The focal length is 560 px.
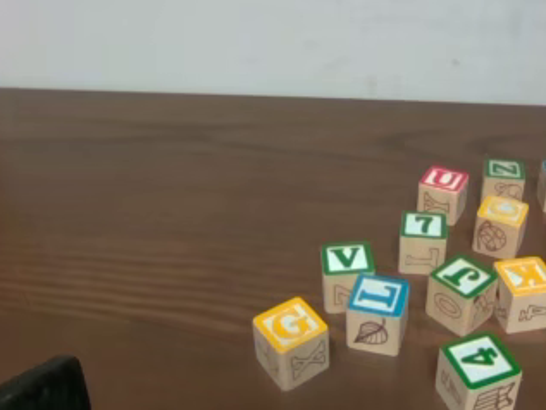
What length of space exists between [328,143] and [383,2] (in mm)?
161

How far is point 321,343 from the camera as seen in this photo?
0.291m

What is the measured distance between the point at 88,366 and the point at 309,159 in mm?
257

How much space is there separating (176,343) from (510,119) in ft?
1.305

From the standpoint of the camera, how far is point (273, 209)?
44.1 cm

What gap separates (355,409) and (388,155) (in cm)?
26.9

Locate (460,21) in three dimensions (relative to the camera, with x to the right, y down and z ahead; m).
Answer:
(0.191, -0.187, 0.544)

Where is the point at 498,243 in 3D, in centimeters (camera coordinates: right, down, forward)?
(15.1, 2.6, 36.0)

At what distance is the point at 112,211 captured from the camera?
1.504ft

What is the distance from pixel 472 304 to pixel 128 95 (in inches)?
19.19

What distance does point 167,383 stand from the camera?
311 millimetres

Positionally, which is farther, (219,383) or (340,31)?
(340,31)

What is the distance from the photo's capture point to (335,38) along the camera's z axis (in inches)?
23.05

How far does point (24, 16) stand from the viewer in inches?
25.93

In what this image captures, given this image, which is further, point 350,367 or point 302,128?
point 302,128

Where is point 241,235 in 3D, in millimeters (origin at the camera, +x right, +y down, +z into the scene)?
(-21, 22, 416)

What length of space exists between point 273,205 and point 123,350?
0.533 feet

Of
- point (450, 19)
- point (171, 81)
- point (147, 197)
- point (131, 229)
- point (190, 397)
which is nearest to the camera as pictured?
point (190, 397)

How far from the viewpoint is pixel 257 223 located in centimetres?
42.7

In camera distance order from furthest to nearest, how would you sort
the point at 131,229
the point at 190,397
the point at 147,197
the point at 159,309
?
1. the point at 147,197
2. the point at 131,229
3. the point at 159,309
4. the point at 190,397

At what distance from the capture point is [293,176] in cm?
48.0

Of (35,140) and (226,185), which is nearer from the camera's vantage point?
(226,185)

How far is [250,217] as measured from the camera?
1.426 ft
